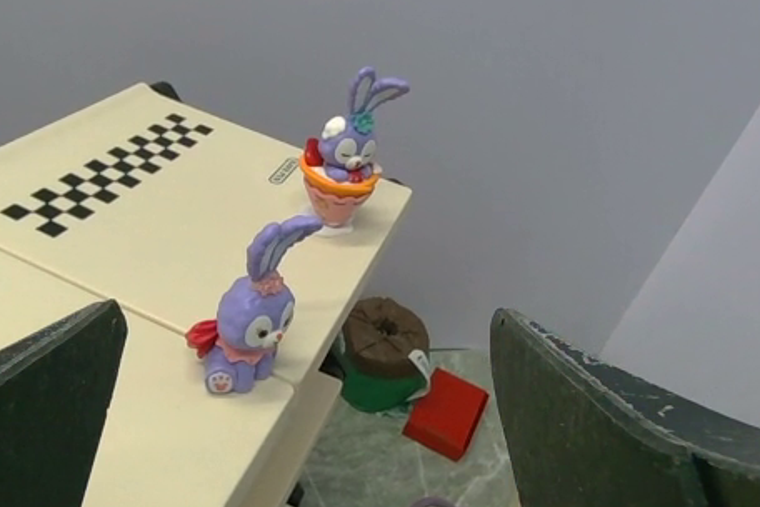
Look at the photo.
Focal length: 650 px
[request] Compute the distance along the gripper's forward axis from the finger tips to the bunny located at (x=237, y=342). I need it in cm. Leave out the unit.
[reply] 6.0
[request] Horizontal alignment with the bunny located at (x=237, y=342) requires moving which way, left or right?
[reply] left
